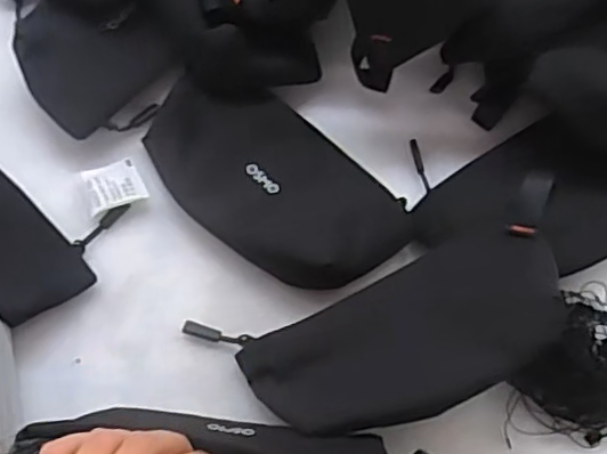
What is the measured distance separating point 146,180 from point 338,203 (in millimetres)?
132

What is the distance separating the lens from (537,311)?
39.9cm

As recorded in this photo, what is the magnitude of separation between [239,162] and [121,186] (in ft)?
0.261

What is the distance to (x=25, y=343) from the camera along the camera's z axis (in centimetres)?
43.1

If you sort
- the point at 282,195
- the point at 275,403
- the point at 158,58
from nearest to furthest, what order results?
the point at 275,403 < the point at 282,195 < the point at 158,58

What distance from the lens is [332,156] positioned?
0.490 metres

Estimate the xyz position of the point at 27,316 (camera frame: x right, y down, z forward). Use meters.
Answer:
(-0.171, 0.056, 0.435)

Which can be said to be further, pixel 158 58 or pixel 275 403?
pixel 158 58

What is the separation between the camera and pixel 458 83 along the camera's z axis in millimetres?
542

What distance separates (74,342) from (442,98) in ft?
1.005

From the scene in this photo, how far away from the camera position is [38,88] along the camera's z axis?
1.584 ft

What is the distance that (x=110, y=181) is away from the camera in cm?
47.7

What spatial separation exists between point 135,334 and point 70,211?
0.097 metres

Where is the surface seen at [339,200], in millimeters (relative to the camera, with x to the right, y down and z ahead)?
(22, -16, 466)

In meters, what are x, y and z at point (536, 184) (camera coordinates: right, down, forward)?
(0.133, -0.023, 0.428)

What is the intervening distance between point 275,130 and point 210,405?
188 mm

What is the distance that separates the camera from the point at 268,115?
497 millimetres

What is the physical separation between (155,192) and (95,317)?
96mm

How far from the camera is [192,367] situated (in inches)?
17.23

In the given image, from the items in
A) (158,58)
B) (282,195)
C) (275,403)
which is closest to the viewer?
(275,403)

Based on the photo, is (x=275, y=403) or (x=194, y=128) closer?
(x=275, y=403)

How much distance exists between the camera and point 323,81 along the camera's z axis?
20.61 inches
